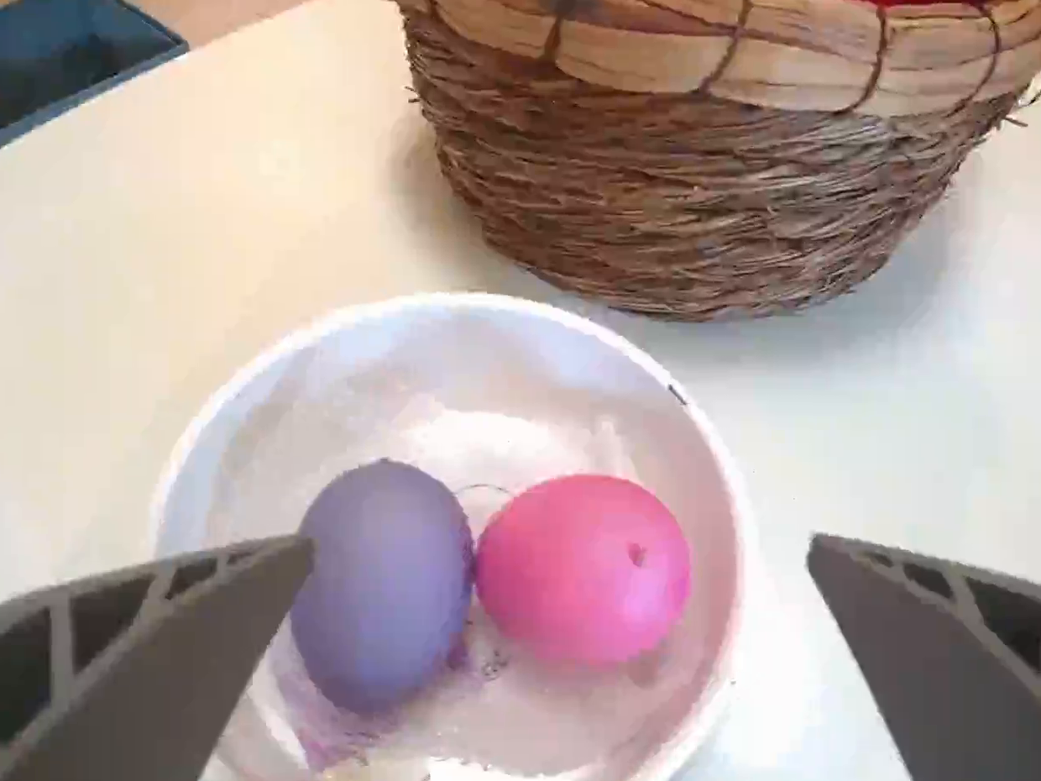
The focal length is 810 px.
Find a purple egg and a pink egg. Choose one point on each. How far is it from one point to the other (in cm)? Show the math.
Purple egg: at (379, 596), depth ≈ 16.6 cm
Pink egg: at (578, 568), depth ≈ 16.1 cm
Offset in the image plane ≈ 4.2 cm
Depth offset = 16.6 - 16.1 = 0.5 cm
Straight-line distance = sqrt(offset in the image plane^2 + depth offset^2) = sqrt(4.2^2 + 0.5^2) = 4.2 cm
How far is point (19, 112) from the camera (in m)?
1.355
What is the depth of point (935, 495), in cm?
25.3
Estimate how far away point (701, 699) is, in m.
0.158
